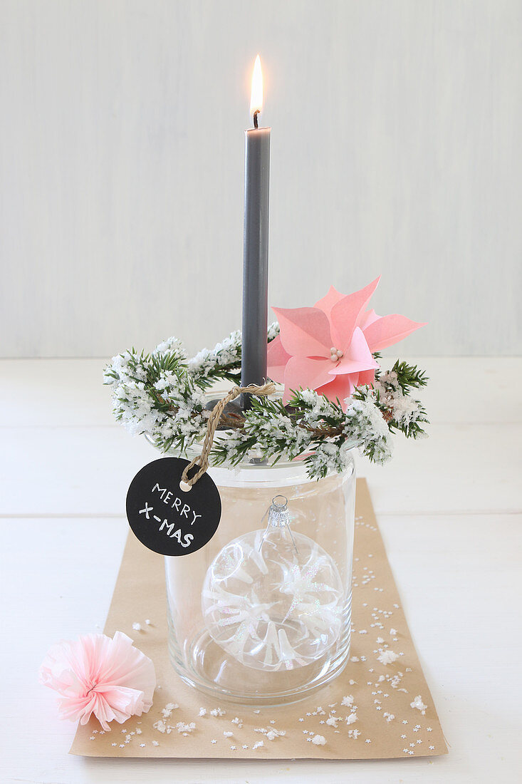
Need to know how long the wreath of fir sprigs is before moving on. Report lengths in cm. Return JSON.
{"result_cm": 23.1}
between the wreath of fir sprigs and the glass bauble which is further from camera
Return JSON.
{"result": "glass bauble"}
Let me know the length of the grey taper candle. Report lengths in cm. Return JSON.
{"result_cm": 22.0}
30 centimeters wide hole, the glass bauble pass or not
Return JSON.
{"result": true}
is the grey taper candle thinner than 3.3 centimeters across
Return JSON.
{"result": true}
